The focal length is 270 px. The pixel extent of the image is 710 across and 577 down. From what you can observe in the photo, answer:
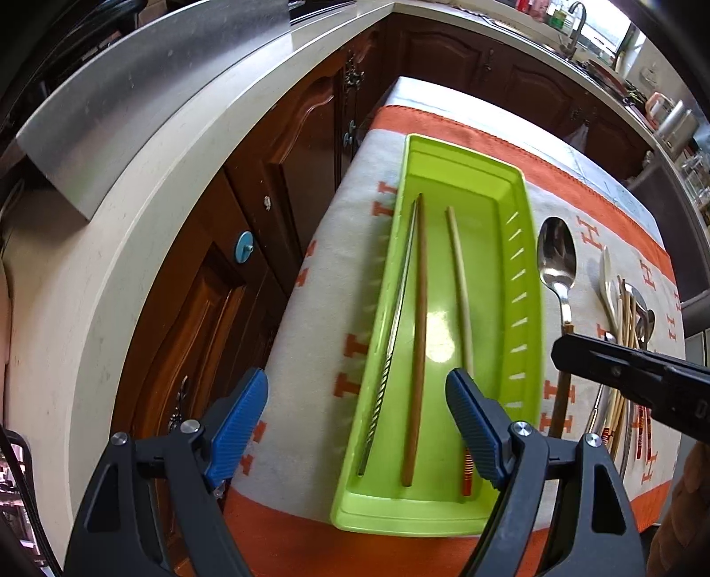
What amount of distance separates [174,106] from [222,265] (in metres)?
0.171

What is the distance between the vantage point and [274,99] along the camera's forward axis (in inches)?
7.73

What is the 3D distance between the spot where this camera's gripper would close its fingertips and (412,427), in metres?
0.075

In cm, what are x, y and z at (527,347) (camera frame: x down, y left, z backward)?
(3.3, -12.3, -16.3)

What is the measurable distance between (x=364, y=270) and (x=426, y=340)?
0.235 feet

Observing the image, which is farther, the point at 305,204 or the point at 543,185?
the point at 305,204

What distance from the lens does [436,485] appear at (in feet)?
0.516

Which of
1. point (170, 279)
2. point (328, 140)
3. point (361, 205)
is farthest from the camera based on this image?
point (328, 140)

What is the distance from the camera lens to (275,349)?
7.60 inches

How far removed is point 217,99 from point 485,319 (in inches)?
10.95

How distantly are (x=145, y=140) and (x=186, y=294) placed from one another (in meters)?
0.137

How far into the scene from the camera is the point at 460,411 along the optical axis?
96 millimetres

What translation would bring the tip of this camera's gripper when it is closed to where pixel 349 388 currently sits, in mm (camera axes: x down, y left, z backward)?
(25, 2, -51)

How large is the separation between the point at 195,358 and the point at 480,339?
0.267m

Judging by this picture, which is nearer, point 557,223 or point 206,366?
point 557,223

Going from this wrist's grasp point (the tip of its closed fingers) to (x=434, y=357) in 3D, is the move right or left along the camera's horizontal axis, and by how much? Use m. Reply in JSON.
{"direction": "right", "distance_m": 0.059}

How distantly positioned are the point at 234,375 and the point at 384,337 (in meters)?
0.257

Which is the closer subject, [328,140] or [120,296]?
[120,296]

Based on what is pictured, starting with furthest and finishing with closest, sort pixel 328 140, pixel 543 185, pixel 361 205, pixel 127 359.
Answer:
pixel 328 140 → pixel 543 185 → pixel 361 205 → pixel 127 359

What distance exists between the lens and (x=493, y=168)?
215 millimetres

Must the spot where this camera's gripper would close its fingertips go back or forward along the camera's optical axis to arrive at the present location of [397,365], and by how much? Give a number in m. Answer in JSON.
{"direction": "forward", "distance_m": 0.056}

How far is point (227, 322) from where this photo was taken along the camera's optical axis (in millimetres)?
309

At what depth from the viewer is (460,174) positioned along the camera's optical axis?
0.764 ft

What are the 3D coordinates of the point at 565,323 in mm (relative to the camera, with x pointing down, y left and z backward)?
(12, -112, -113)

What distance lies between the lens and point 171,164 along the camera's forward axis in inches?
4.89

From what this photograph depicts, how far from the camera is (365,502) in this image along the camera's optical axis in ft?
0.473

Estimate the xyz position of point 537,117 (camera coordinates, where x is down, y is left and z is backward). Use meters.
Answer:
(-0.646, -0.647, -0.627)
